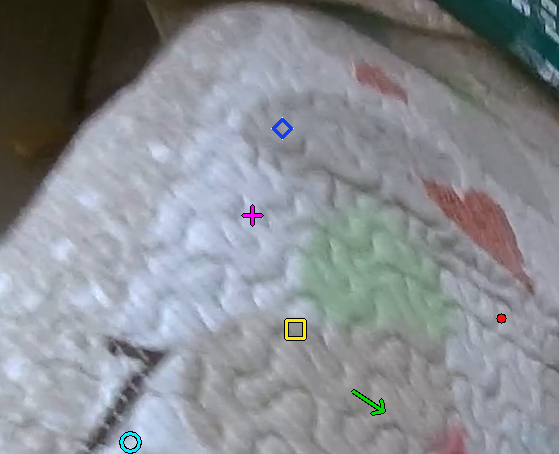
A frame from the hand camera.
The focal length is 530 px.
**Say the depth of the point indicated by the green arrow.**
211 millimetres.

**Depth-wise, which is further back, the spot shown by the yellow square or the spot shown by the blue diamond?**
The spot shown by the blue diamond.

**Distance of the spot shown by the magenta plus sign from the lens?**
244 millimetres.

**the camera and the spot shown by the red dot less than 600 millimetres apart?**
Yes.

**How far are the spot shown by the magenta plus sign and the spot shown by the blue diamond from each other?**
71 millimetres.

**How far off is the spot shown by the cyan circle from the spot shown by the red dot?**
227 millimetres.

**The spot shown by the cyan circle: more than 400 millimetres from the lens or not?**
No.

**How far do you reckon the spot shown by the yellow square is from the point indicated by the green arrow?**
52 millimetres.

